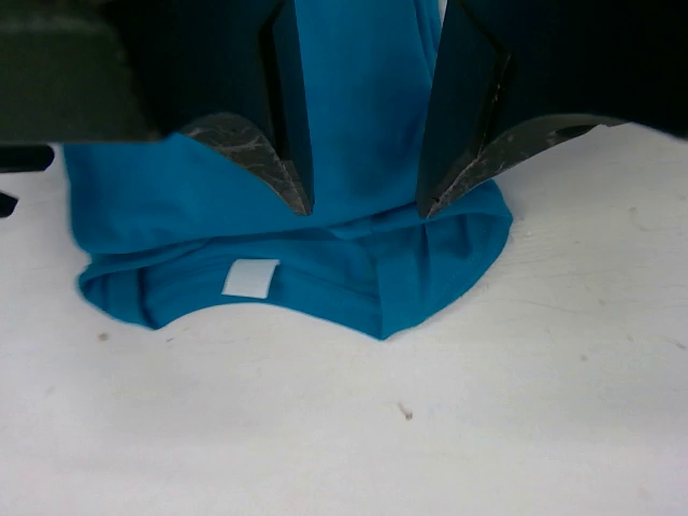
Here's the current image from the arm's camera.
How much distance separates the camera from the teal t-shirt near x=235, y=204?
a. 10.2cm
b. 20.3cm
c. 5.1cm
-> b
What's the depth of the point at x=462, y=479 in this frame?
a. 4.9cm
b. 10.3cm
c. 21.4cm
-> c
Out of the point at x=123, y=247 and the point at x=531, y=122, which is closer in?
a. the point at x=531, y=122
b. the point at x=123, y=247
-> a
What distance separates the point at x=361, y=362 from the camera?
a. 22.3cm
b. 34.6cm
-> a
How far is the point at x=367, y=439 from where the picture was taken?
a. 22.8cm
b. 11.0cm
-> a
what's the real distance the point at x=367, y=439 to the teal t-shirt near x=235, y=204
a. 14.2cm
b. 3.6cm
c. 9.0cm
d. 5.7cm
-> a
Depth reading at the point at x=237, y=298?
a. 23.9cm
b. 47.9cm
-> a
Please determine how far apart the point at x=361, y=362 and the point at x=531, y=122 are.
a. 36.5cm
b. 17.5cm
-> b
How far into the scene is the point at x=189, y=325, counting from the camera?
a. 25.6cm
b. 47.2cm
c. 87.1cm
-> a
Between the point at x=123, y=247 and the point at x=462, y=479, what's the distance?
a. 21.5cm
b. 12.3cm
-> a
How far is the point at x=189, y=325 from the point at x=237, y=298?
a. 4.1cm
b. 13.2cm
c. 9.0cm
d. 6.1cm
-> a
